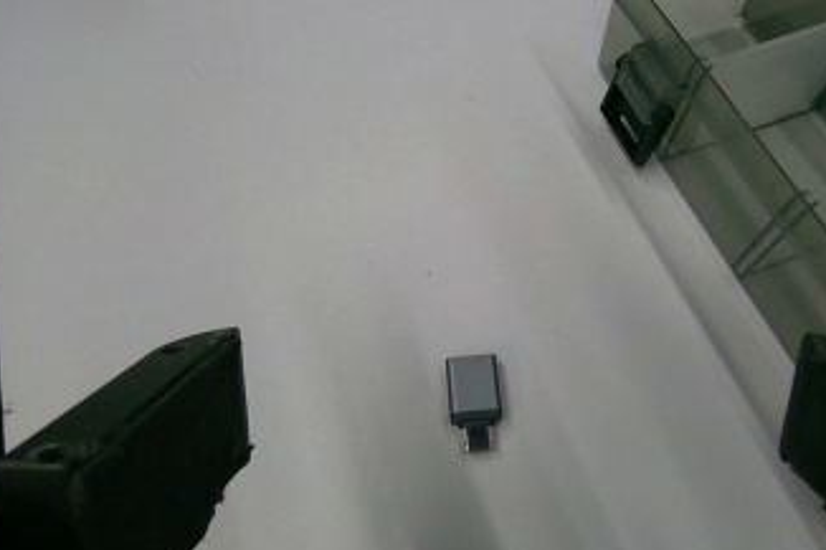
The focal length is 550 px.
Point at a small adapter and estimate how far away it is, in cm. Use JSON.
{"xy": [475, 406], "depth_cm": 14.9}
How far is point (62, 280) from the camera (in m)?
0.18
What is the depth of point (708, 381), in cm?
15.8
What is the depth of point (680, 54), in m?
0.16
